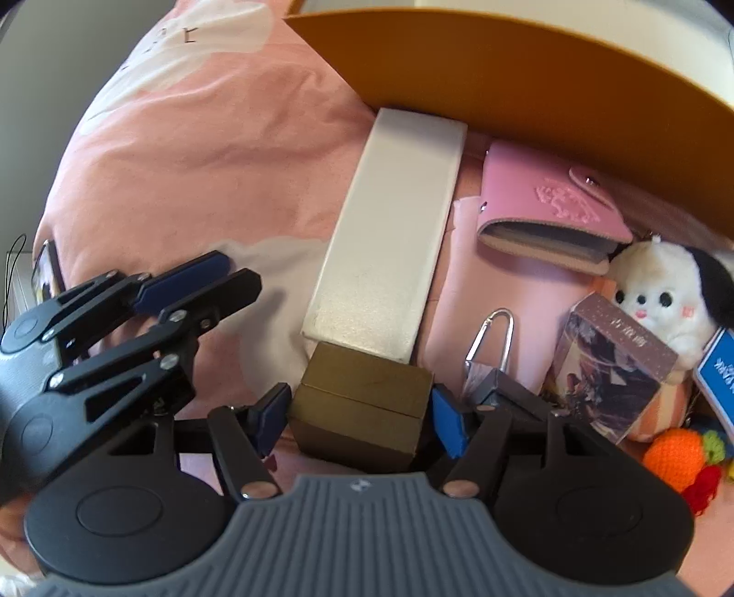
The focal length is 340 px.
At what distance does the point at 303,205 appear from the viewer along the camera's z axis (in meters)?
0.217

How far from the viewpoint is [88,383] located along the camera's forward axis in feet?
0.325

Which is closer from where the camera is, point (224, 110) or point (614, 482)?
point (614, 482)

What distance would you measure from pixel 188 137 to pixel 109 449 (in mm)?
194

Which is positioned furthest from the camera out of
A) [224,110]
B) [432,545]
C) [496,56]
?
[224,110]

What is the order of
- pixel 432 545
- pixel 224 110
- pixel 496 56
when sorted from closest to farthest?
pixel 432 545 < pixel 496 56 < pixel 224 110

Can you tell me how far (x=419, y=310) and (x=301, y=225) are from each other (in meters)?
0.098

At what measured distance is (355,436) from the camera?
120mm

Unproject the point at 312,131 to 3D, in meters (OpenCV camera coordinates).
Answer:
(-0.033, -0.123, 0.213)

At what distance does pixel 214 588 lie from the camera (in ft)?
0.105

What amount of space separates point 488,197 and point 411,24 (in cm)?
8.8

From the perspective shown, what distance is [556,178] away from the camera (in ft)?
0.497

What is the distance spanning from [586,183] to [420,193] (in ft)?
0.308

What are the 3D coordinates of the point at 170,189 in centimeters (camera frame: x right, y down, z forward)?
(-11.7, -7.4, 18.0)

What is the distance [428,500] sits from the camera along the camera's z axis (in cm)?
5.3

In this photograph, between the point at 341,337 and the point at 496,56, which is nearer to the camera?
the point at 496,56

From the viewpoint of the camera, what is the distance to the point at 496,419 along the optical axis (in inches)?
3.41

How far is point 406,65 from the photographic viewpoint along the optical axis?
0.138 metres

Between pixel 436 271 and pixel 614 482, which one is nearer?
pixel 614 482

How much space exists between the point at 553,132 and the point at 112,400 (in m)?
0.234

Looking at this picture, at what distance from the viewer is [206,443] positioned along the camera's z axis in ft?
0.276

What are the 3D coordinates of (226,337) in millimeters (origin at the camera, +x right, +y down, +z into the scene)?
(-73, 15, 179)

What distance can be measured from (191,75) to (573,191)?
25.8 centimetres
